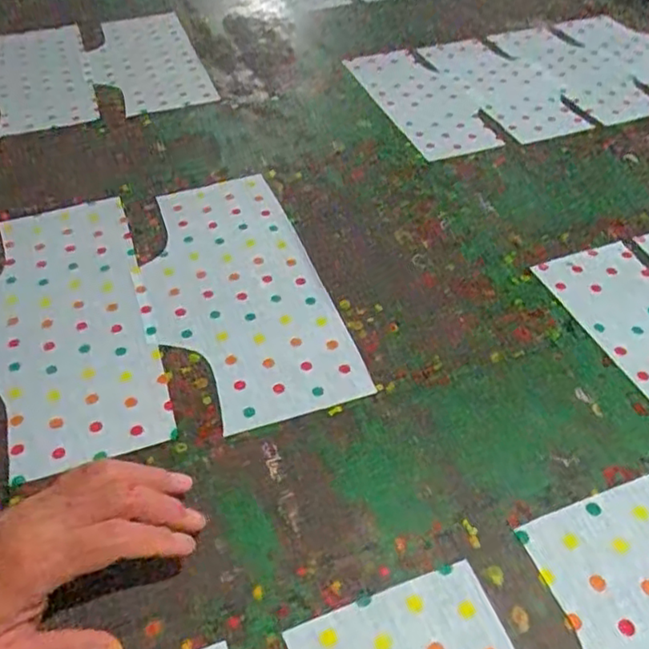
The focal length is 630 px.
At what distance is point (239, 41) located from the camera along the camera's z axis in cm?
105.6

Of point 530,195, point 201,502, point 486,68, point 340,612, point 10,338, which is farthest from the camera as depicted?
point 486,68

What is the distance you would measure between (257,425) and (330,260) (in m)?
0.201

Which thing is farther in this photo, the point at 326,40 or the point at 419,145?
the point at 326,40

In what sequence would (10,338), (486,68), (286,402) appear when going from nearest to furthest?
1. (286,402)
2. (10,338)
3. (486,68)

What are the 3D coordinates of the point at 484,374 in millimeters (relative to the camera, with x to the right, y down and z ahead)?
(132, 41, 520)

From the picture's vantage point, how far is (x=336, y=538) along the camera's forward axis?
1.379ft

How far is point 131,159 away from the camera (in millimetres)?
855

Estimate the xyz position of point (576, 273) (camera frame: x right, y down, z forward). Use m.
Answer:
(0.242, -0.049, 0.606)

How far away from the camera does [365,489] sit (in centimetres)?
44.6

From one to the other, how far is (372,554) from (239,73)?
76.1 cm

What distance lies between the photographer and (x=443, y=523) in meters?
0.427

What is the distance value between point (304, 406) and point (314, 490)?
7.4 cm

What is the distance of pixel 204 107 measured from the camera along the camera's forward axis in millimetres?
862

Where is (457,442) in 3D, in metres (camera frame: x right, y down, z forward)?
(0.100, 0.088, 0.471)

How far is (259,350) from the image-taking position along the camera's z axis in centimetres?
53.8

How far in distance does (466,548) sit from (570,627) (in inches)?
2.91

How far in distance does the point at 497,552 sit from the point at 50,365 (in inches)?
14.92

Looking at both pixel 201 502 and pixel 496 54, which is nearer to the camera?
pixel 201 502

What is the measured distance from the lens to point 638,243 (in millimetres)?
635

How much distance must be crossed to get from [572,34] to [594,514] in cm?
86.5

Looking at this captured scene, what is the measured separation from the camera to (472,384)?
0.511 meters

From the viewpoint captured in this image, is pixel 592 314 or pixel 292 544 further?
pixel 592 314
